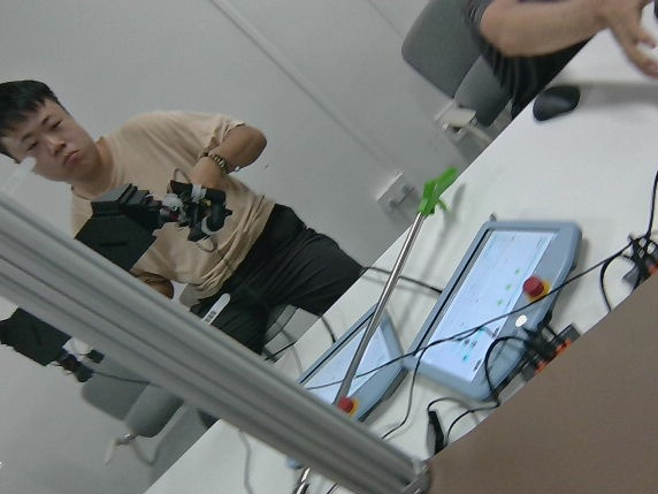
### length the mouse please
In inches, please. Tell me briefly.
Estimated 3.7 inches.

